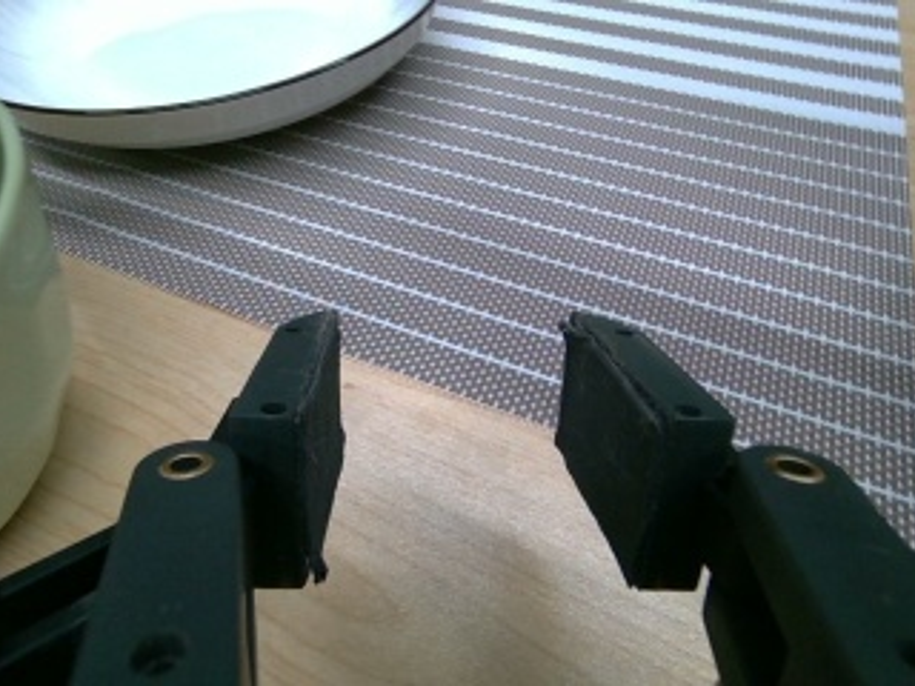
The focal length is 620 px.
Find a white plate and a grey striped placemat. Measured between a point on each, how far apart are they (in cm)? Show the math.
White plate: at (118, 72), depth ~ 23.2 cm
Grey striped placemat: at (624, 161), depth ~ 19.7 cm
Gap in the image plane ~ 18.2 cm
Depth gap = 23.2 - 19.7 = 3.5 cm
Distance = sqrt(gap in the image plane**2 + depth gap**2) = sqrt(18.2**2 + 3.5**2) = 18.5 cm
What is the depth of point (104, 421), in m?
0.144
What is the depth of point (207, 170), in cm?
20.1
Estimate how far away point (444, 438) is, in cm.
13.9
